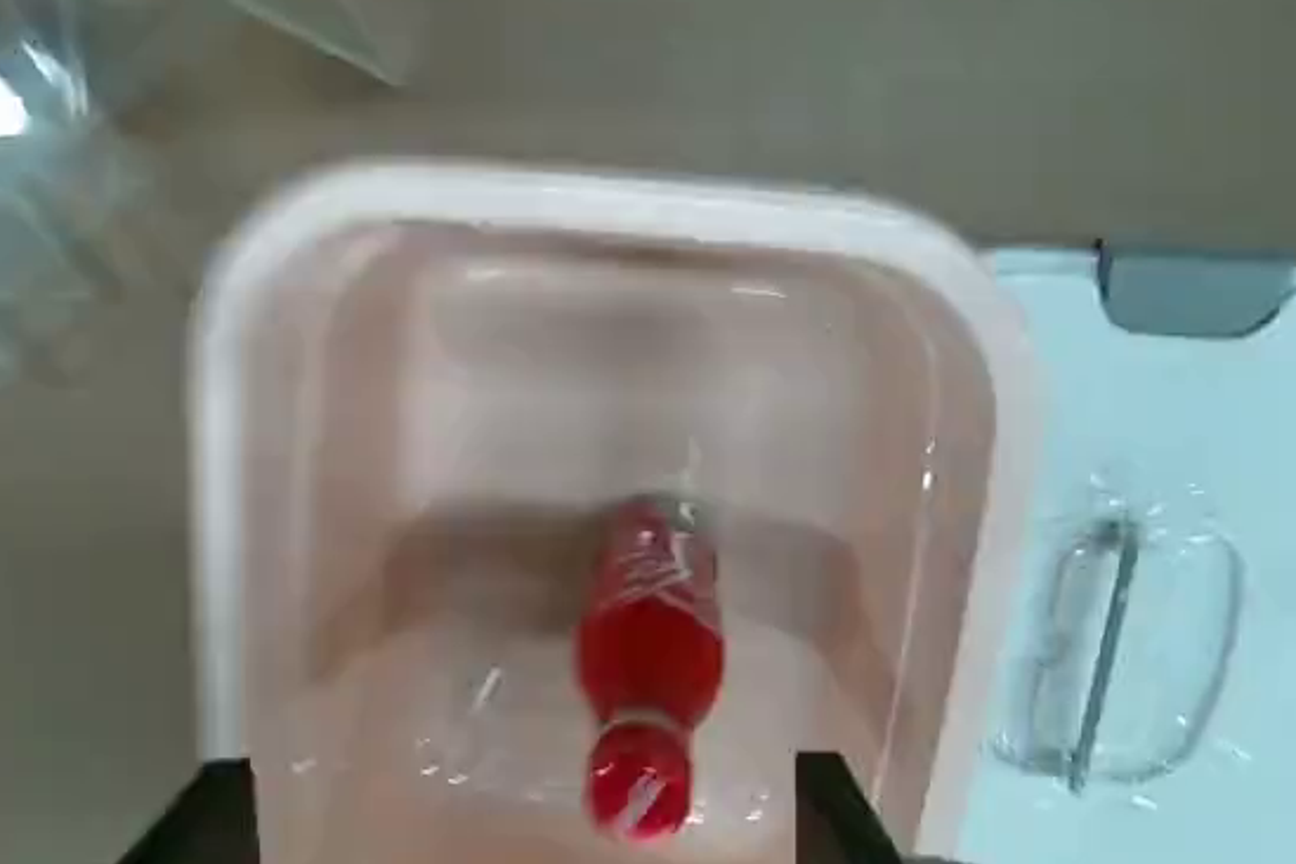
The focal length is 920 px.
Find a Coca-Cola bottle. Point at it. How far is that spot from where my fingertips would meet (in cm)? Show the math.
Where the fingertips would meet: at (533, 761), depth: about 15.6 cm
Coca-Cola bottle: at (655, 638), depth: about 29.1 cm
Forward = object depth - fingertip depth = 29.1 - 15.6 = 13.5 cm
Right of the fingertips: about 3.1 cm
Down from the fingertips: about 0.8 cm
Straight-line distance = sqrt(forward^2 + right^2 + down^2) = sqrt(13.5^2 + 3.1^2 + 0.8^2) = 13.9 cm
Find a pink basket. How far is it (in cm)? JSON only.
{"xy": [605, 194], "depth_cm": 24.0}
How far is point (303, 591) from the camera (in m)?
0.319
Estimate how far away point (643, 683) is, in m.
0.274
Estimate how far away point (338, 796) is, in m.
0.371
